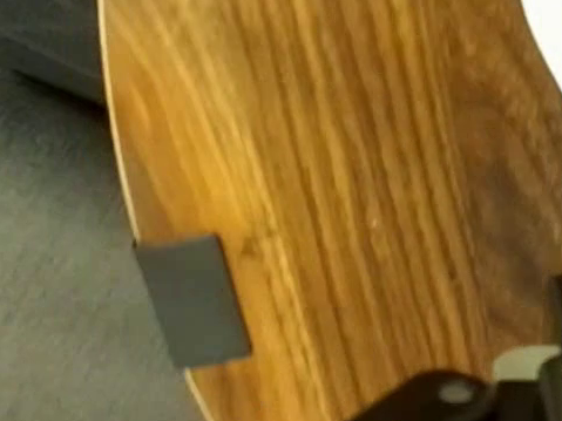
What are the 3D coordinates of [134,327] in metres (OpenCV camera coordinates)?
(-0.170, 0.142, 1.081)

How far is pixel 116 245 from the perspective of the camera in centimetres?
105.4

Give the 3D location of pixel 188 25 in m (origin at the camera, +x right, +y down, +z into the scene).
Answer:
(-0.026, -0.054, 0.267)

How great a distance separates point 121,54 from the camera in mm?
271

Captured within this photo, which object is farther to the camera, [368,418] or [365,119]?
[365,119]

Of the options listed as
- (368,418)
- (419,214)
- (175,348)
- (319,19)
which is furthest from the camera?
(175,348)

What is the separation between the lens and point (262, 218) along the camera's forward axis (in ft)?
0.96

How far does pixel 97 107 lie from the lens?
1274 mm

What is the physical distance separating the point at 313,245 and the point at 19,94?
0.95 m

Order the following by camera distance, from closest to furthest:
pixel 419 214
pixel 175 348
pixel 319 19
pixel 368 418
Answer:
pixel 368 418
pixel 319 19
pixel 419 214
pixel 175 348

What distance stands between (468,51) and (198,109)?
0.281 ft

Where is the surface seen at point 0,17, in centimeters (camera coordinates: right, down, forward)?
(-38.2, -27.0, 132.8)

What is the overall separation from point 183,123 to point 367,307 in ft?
0.29

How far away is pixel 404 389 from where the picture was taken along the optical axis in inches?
4.72

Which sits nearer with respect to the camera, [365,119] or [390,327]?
[365,119]

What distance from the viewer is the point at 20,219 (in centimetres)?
104.1

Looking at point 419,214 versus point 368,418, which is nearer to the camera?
point 368,418

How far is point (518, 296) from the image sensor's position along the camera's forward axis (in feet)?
0.98

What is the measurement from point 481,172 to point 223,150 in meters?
0.08

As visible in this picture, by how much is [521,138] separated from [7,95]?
0.97 m

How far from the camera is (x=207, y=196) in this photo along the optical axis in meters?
0.29

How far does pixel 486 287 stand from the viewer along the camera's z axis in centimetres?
29.9

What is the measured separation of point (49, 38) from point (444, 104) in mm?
1144
